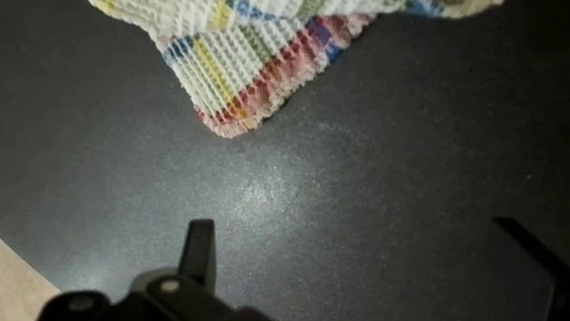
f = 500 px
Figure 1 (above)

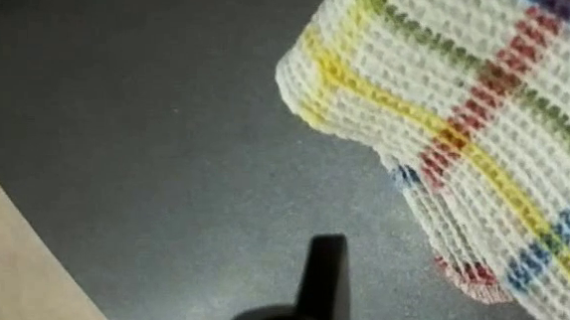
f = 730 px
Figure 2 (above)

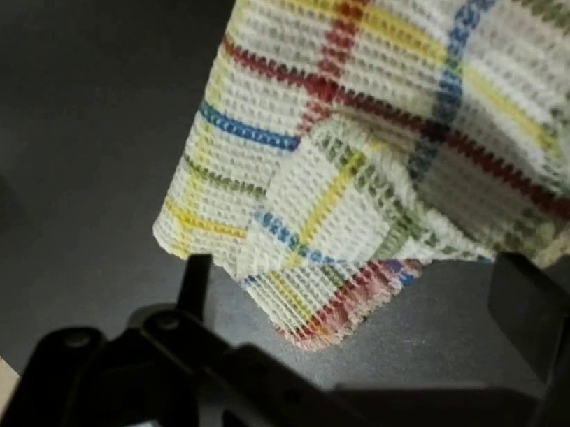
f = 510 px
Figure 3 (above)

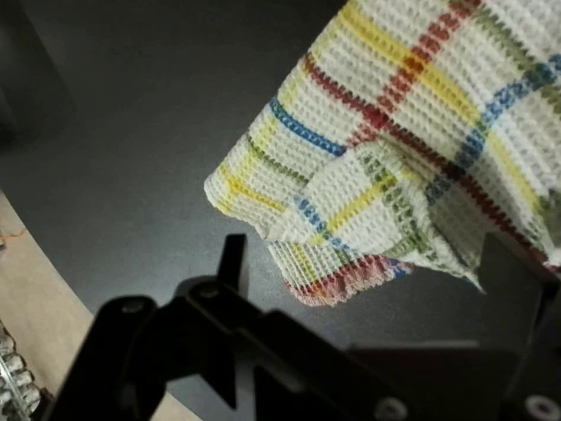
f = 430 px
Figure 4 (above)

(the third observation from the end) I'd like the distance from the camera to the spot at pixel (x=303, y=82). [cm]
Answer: 23.2
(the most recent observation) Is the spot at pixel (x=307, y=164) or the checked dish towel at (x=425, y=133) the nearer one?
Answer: checked dish towel at (x=425, y=133)
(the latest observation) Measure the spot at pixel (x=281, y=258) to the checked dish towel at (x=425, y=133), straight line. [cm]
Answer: 13.1
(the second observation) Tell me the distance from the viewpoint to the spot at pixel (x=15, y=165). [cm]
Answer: 53.0
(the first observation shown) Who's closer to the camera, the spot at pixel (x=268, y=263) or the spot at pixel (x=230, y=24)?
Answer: spot at pixel (x=230, y=24)
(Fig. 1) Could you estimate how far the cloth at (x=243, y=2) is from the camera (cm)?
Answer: 19.4
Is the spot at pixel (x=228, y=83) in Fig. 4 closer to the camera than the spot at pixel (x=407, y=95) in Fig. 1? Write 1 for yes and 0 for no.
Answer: 0
